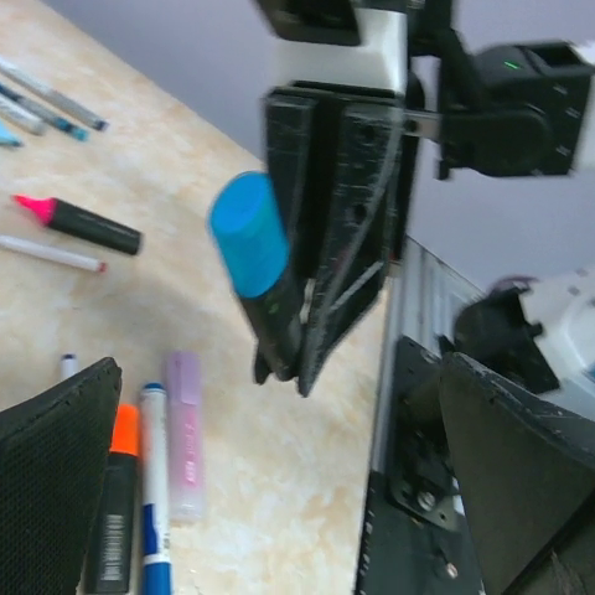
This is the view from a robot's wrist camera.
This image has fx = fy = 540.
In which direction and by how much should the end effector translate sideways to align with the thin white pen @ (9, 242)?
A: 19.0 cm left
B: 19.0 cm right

A

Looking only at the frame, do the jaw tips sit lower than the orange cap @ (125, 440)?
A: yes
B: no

B

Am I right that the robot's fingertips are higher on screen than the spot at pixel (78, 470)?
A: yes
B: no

A

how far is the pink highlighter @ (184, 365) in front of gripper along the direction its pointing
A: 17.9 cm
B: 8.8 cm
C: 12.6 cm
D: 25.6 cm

C

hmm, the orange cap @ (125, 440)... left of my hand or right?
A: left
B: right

A

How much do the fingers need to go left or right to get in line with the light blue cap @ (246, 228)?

1.1 cm left

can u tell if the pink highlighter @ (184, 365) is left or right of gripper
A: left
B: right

A

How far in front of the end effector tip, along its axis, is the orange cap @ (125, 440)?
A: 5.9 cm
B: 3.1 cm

A

